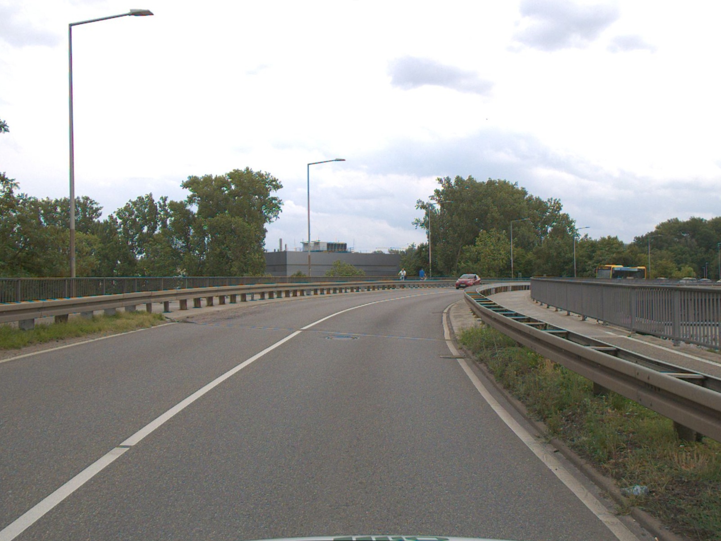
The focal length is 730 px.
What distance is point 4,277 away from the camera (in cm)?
2040

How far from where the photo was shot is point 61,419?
7230mm

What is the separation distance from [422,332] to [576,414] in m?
10.7

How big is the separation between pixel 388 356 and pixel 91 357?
199 inches

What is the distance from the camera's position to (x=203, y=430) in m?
6.99

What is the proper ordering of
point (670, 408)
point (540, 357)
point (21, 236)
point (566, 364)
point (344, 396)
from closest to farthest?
point (670, 408), point (566, 364), point (344, 396), point (540, 357), point (21, 236)

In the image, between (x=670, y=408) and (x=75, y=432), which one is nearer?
(x=670, y=408)

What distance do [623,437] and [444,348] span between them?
28.9 feet

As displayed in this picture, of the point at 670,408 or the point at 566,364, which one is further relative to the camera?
the point at 566,364

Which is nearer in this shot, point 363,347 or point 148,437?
point 148,437

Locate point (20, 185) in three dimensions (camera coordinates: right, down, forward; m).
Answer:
(-9.77, -2.32, 20.78)

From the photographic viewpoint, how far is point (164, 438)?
6616mm

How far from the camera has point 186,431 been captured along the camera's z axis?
6915mm

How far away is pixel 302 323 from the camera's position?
19.7m

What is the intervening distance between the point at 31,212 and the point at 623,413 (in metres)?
20.1

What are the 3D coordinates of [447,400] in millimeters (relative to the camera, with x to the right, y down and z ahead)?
(1063, 1512, 8912)

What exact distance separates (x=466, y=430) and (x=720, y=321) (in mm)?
5851

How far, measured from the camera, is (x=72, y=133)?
22.1 meters

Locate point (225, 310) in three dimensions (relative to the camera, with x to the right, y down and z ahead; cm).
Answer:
(-443, 125, 2379)

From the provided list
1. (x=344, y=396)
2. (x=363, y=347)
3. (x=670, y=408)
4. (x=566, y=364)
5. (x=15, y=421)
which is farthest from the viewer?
(x=363, y=347)

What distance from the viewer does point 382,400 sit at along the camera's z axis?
8793 mm

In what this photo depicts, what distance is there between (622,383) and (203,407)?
4398 mm

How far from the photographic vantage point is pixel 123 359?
38.7 feet
